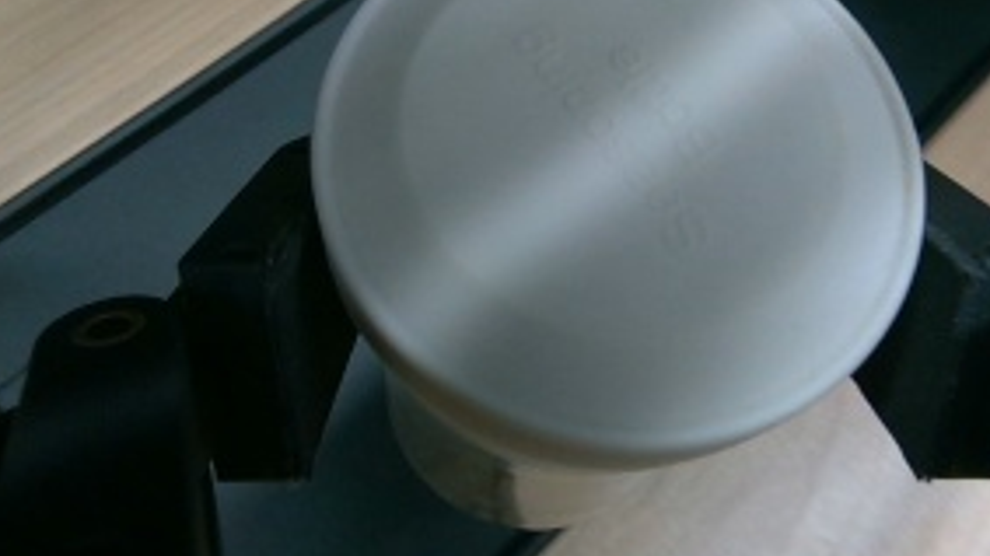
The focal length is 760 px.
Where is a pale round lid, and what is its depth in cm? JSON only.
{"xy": [617, 176], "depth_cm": 8.1}
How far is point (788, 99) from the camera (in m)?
0.086
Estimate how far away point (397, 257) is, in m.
0.077
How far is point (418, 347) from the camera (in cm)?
7.3
